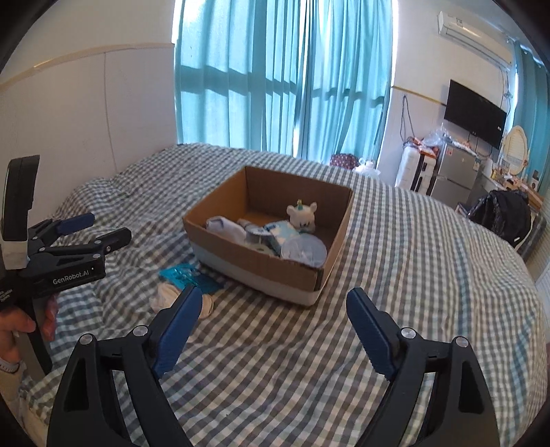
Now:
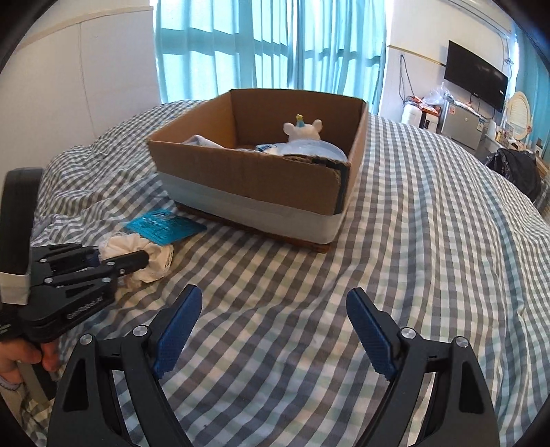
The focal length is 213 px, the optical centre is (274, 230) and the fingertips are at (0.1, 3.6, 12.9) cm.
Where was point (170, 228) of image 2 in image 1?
[198, 284]
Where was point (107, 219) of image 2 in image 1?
[144, 268]
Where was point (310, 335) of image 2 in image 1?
[293, 363]
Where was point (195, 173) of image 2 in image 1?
[219, 251]
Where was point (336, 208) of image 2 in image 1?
[315, 288]
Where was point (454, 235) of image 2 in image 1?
[411, 297]
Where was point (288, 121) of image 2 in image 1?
[290, 201]
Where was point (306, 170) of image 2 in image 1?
[296, 269]
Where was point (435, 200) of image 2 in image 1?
[400, 270]
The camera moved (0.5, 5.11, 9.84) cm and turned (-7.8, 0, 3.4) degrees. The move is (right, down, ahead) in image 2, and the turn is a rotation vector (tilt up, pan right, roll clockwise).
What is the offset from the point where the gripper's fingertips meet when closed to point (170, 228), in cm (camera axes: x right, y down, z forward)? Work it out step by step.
In image 1: (198, 284)
Lens distortion: too large to triangulate
Depth by eye: about 21.5 cm
Right of the camera: about -11.4 cm
Down from the camera: about -0.3 cm
From the fingertips = (right, down, depth) - fingertips = (-11.4, -0.3, 21.5) - (0.1, 3.6, 12.9) = (-11.5, -3.9, 8.6) cm
Between the fingers? no
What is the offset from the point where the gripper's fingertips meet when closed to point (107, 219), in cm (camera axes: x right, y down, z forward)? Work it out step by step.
In image 1: (144, 268)
Lens distortion: too large to triangulate
Depth by eye: about 22.1 cm
Right of the camera: about -22.5 cm
Down from the camera: about -1.5 cm
From the fingertips = (right, down, depth) - fingertips = (-22.5, -1.5, 22.1) - (0.1, 3.6, 12.9) = (-22.6, -5.1, 9.2) cm
Between the fingers? no
